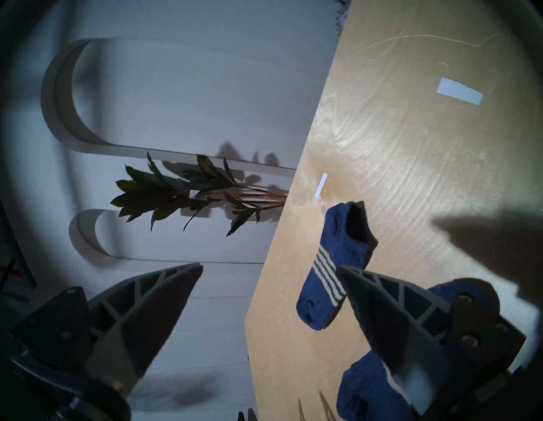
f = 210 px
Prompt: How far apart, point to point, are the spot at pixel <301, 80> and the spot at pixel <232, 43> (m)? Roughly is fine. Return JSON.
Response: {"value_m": 0.6}

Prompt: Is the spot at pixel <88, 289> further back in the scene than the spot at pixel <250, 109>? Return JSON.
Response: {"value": true}

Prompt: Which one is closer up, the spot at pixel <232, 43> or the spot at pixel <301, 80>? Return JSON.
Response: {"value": "spot at pixel <232, 43>"}

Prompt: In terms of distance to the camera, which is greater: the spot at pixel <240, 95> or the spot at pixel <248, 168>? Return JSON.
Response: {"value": "spot at pixel <248, 168>"}

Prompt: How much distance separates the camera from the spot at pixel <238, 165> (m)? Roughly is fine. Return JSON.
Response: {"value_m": 1.7}

